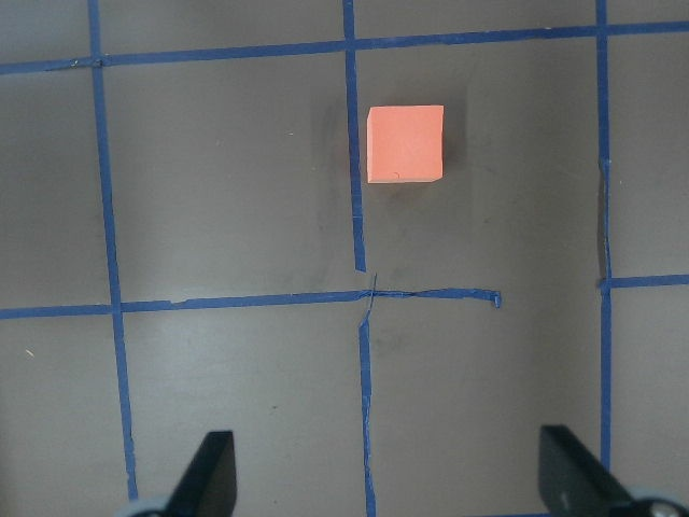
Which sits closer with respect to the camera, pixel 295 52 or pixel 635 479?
pixel 295 52

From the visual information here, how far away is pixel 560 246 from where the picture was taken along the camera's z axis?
0.484 m

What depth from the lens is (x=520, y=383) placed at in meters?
0.497

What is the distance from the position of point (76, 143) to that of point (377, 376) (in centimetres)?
37.1

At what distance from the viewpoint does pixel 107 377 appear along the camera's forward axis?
19.83 inches

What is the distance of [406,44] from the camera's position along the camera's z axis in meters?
0.470

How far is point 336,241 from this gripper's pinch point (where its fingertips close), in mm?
337

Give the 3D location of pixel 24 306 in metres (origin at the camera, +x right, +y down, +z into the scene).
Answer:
(-0.322, 0.046, 0.498)

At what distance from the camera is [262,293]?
0.493 m

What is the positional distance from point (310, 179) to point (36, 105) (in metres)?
0.274

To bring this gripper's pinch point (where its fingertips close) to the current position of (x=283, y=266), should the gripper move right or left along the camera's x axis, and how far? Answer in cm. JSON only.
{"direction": "left", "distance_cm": 7.3}

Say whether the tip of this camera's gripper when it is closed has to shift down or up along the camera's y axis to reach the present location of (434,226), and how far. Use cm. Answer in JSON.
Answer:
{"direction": "up", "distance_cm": 9.0}

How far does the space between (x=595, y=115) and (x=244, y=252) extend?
360mm

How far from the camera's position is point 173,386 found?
0.504 meters

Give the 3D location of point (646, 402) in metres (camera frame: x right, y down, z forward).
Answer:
(0.300, 0.142, 0.496)

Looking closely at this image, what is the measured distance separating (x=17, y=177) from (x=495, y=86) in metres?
0.470

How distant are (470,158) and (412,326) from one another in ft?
0.565

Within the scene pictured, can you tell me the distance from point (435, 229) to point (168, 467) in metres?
0.363

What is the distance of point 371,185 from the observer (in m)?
0.483

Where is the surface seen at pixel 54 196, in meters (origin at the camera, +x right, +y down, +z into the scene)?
(-0.285, -0.062, 0.488)

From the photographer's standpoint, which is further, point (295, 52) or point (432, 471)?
point (432, 471)

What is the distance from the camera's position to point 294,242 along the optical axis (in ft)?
1.603

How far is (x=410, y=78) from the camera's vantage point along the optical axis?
473 mm

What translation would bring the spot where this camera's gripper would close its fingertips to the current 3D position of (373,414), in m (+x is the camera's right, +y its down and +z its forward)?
(0.015, 0.097, 0.342)
